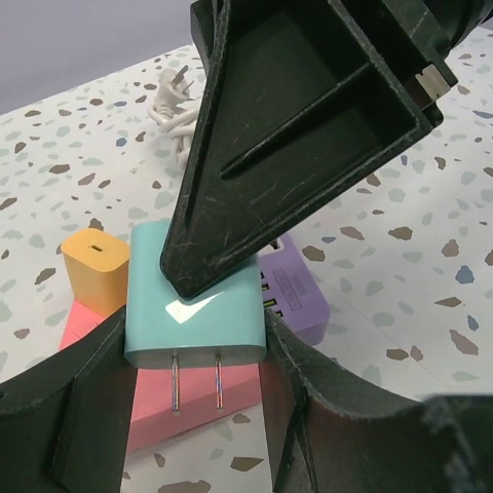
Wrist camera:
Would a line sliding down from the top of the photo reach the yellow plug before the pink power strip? yes
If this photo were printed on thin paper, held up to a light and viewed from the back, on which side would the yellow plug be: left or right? right
